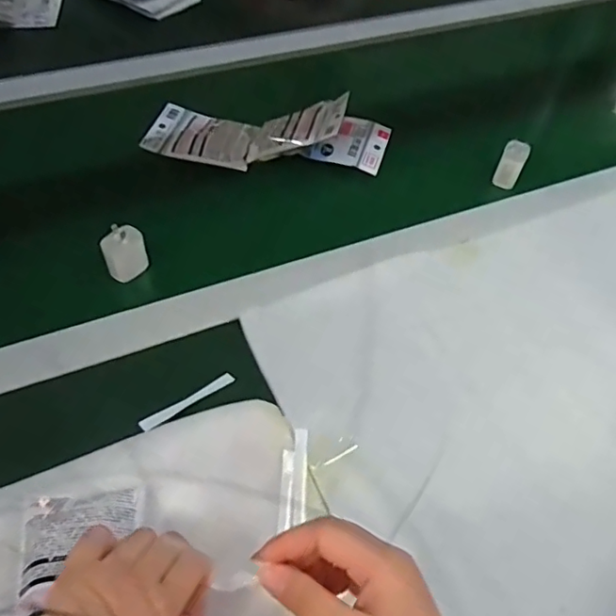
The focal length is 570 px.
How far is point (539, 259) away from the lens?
2.015 feet

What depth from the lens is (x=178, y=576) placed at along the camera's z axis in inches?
14.38

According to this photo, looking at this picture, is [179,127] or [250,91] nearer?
[179,127]

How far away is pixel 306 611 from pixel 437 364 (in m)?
0.288

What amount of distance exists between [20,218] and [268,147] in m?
0.319

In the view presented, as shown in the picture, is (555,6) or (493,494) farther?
(555,6)

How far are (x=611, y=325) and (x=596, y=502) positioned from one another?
0.604 ft

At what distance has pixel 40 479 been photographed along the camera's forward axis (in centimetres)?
44.3

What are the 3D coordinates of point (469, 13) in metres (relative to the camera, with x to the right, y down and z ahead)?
(0.299, -0.546, 1.048)

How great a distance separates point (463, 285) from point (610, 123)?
969 mm

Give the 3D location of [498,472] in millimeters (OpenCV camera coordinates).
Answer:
(161, 138, 476)

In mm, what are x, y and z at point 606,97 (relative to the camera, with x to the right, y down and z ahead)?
(681, -481, 1291)

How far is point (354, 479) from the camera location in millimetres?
477

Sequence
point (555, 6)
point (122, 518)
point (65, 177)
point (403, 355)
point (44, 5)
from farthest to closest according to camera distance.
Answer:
point (555, 6)
point (44, 5)
point (65, 177)
point (403, 355)
point (122, 518)

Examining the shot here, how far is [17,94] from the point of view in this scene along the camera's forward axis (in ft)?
2.490

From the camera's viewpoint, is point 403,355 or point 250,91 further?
point 250,91

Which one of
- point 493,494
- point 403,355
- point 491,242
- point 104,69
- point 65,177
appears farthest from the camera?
point 104,69

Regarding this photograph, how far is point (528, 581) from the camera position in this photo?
43.6cm

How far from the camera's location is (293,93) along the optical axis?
3.418ft

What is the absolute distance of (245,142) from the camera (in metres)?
0.725

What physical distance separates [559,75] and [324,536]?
121.8cm

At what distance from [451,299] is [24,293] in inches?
21.51

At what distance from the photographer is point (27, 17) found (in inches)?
33.84
